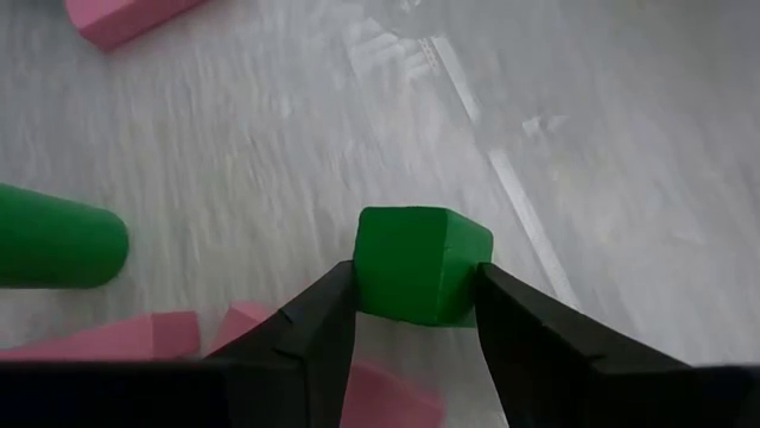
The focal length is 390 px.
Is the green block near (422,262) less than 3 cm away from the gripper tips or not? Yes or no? yes
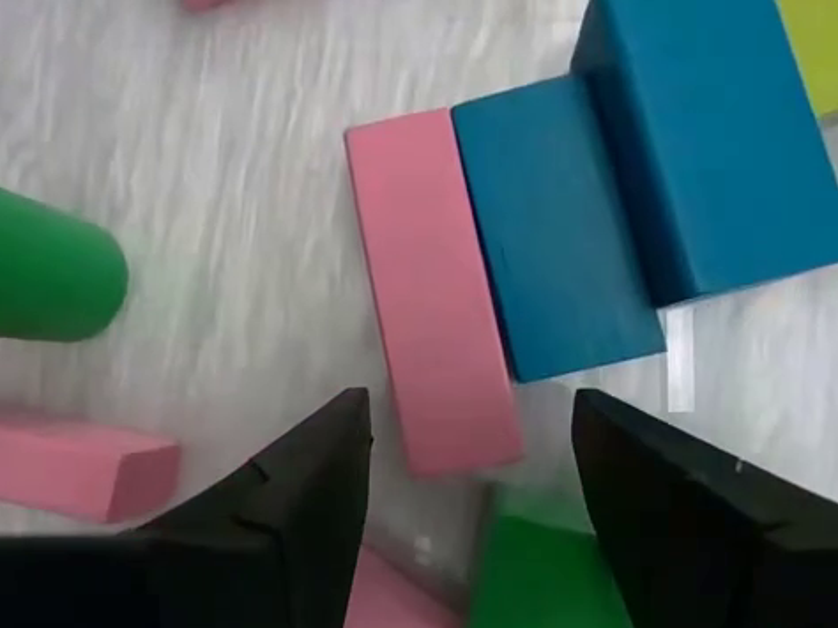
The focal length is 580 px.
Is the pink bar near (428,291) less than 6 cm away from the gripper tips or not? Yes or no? yes
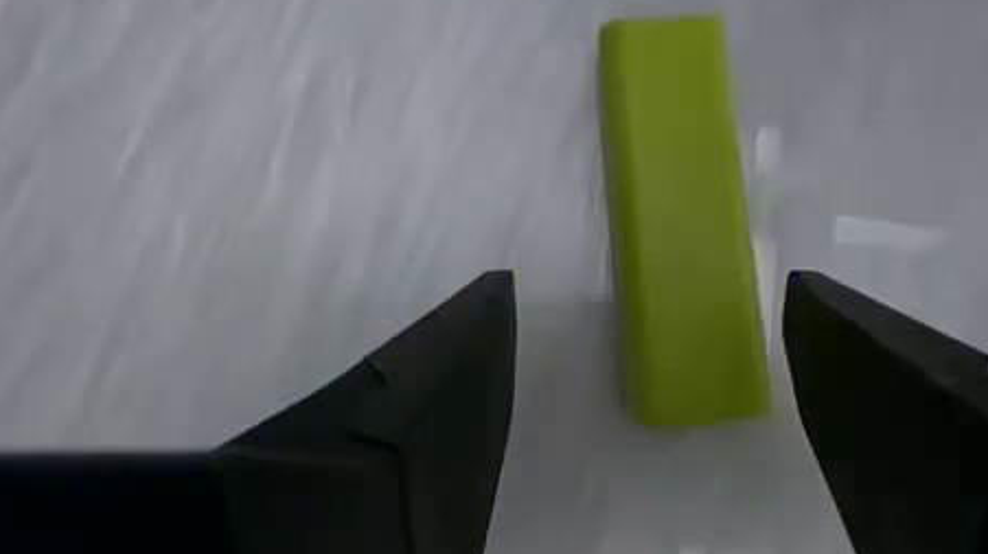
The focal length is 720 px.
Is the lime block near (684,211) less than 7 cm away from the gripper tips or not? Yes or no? yes
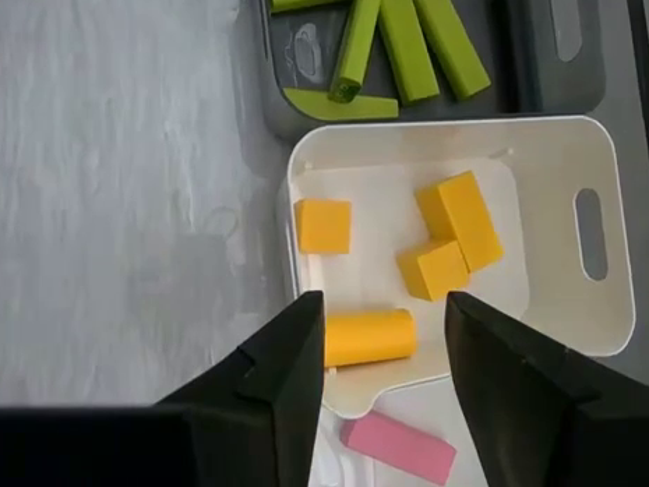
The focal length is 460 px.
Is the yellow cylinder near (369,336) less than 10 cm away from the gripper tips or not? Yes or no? no
